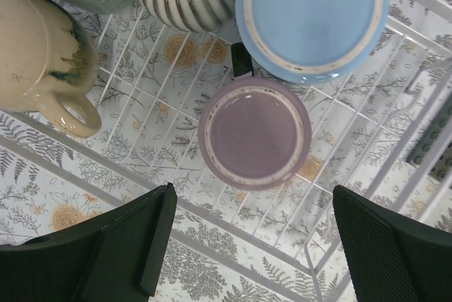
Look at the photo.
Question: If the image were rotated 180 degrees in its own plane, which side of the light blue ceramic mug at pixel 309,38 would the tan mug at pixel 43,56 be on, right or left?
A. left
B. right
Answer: B

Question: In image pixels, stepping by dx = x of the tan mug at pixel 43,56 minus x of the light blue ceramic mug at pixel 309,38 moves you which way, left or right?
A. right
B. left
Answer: B

